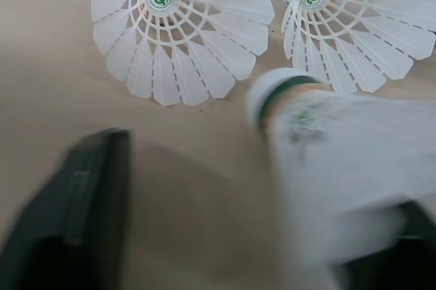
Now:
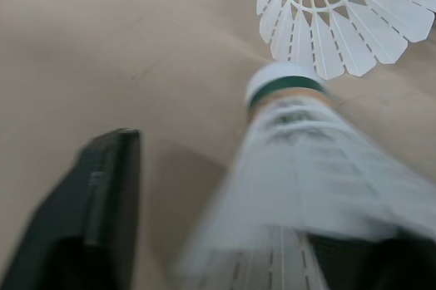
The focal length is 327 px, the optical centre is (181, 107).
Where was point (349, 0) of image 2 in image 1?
[352, 28]
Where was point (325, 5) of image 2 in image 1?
[330, 33]
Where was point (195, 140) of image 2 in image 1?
[262, 171]
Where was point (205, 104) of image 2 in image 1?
[255, 133]
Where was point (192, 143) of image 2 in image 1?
[260, 174]
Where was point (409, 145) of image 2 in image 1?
out of view
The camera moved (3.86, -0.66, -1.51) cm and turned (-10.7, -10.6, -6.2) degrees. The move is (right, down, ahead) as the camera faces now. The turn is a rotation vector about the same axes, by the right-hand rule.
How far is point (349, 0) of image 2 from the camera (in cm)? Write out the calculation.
Match in image 1: (352, 28)
Lens distortion: small
With the camera's turn undone = (352, 28) rotated by (10.7, 10.6, 6.2) degrees = (467, -29)
Shift in x = 467 - 349 = 118 px
Pixels from centre = 467 - 181 = 286 px
Depth = (focal length * move right - pixels from centre * move ahead) / shift = (327 * 3.86 - 286 * (-1.51)) / 118 = (1262.22 - (-431.86)) / 118 = 1694.08 / 118 = 14.4 cm
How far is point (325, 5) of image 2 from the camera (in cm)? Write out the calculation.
Match in image 1: (330, 33)
Lens distortion: small
With the camera's turn undone = (330, 33) rotated by (10.7, 10.6, 6.2) degrees = (436, -24)
Shift in x = 436 - 325 = 111 px
Pixels from centre = 436 - 181 = 255 px
Depth = (focal length * move right - pixels from centre * move ahead) / shift = (327 * 3.86 - 255 * (-1.51)) / 111 = (1262.22 - (-385.05)) / 111 = 1647.27 / 111 = 14.8 cm
